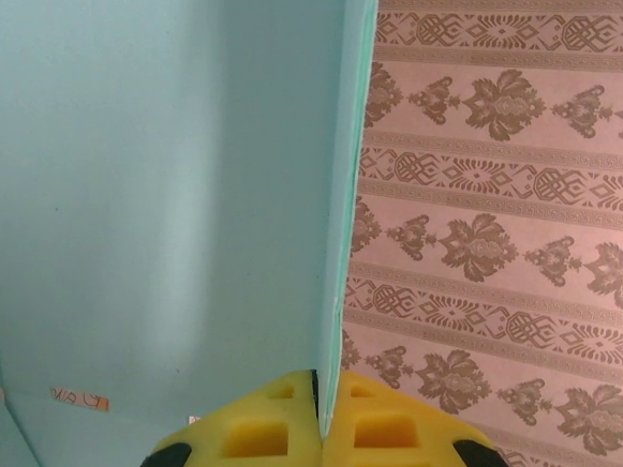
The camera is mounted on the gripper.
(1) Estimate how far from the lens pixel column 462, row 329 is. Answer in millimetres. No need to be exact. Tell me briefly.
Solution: Depth: 425 millimeters.
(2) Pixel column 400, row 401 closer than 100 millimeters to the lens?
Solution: yes
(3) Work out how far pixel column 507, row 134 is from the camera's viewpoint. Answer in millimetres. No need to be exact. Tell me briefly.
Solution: 406 millimeters.
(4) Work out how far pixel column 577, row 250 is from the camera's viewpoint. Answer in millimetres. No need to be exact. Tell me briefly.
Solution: Estimated at 391 millimeters.
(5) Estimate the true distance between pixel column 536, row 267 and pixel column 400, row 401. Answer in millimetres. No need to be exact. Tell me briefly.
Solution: Close to 385 millimeters.
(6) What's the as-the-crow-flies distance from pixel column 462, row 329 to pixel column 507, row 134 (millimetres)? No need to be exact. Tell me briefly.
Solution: About 200 millimeters.
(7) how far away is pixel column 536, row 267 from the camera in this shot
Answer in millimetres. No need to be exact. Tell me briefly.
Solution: Roughly 402 millimeters.
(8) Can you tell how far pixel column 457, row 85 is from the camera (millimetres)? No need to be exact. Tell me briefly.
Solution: Somewhere near 418 millimeters.
